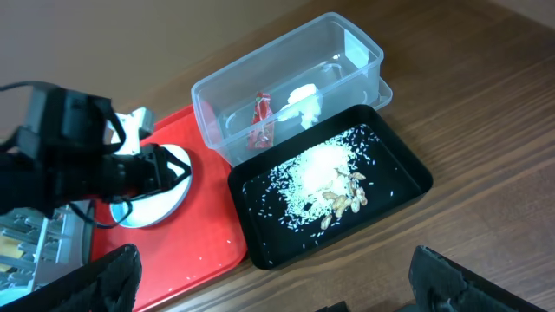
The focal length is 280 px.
Need depth of point [350, 211] from the camera. Answer in centimeters. No need to be exact.

41

What depth does the camera see point [279, 281] at? Answer in centimeters. No need to be exact.

39

quick check: point [492, 32] or point [153, 48] closer to cam?

point [492, 32]

Looking at this photo, is point [456, 112] or point [551, 163] farther from where the picture was taken?

point [456, 112]

